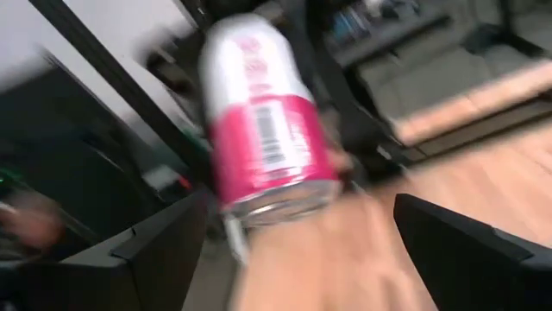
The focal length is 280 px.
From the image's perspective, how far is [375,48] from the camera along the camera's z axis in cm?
84.7

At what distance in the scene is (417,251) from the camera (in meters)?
0.09

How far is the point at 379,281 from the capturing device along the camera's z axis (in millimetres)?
460

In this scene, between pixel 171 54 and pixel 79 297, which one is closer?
pixel 79 297

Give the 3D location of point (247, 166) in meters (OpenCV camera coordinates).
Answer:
(-0.017, 0.005, 0.138)

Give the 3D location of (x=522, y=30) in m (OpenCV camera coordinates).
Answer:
(1.834, -0.948, 2.102)

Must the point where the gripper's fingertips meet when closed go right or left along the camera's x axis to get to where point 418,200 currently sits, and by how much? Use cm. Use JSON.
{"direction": "right", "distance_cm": 3.7}

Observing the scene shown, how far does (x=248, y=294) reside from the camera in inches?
23.51

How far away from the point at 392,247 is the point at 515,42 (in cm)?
240.1

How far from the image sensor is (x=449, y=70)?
224.1 cm

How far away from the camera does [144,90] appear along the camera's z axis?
565 mm

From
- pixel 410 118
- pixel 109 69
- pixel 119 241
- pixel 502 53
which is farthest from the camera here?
pixel 502 53

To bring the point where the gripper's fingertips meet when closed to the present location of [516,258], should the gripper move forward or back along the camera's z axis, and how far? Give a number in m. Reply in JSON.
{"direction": "back", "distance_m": 0.049}

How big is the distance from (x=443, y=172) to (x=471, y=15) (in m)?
2.91

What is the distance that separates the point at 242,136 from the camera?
0.476 ft

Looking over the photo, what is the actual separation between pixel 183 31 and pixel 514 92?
0.68 meters

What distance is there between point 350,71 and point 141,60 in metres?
0.78

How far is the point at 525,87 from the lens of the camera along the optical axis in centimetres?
57.2

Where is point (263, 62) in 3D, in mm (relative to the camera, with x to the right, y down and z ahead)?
(-10, -53, 160)

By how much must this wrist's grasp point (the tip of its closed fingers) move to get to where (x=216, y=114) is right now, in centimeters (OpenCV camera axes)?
(-4.9, -4.2, 5.4)

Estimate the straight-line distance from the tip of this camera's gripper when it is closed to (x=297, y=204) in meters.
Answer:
0.04

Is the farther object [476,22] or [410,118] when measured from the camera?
[476,22]

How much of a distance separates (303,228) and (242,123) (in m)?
0.55

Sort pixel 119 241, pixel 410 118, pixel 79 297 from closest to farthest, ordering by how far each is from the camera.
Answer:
pixel 79 297 < pixel 119 241 < pixel 410 118

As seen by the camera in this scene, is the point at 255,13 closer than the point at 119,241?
No

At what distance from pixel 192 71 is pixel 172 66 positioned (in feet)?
0.08

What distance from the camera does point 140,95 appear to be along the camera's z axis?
1.821 feet
